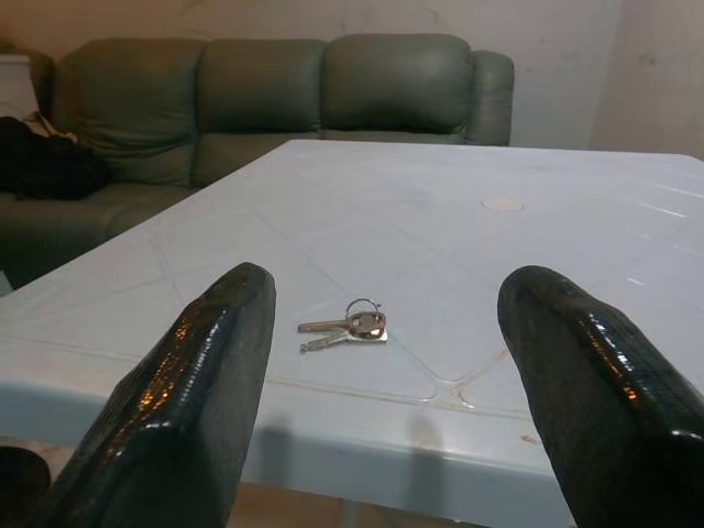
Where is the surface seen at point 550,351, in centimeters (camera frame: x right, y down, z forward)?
(3.7, 1.6, 8.1)

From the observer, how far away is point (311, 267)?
0.366 metres

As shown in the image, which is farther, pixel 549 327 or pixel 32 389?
pixel 32 389

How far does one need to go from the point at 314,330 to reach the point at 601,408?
0.739ft

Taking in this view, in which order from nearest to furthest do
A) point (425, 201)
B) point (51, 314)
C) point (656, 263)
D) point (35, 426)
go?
point (35, 426), point (51, 314), point (656, 263), point (425, 201)

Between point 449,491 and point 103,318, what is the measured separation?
0.778ft

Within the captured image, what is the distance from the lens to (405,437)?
0.206m

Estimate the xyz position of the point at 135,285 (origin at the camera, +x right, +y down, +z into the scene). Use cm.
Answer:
(-16.1, 1.7, 33.4)

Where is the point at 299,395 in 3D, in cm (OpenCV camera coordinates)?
(-2.6, 6.9, 23.1)

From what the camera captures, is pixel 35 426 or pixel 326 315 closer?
pixel 35 426

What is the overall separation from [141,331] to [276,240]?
0.167 meters

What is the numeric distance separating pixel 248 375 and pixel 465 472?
0.148 m

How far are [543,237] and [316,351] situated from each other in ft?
0.936

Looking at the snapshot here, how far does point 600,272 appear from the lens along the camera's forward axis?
36.8 cm

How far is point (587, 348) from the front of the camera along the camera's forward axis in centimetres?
7.0

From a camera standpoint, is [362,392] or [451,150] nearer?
[362,392]

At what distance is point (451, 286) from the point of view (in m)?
0.338

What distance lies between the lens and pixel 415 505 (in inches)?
7.68

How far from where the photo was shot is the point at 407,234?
436mm

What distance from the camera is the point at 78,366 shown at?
0.816 feet

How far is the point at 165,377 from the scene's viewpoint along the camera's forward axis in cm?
6.2

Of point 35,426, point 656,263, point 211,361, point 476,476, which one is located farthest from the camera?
point 656,263

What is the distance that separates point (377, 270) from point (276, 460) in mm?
187
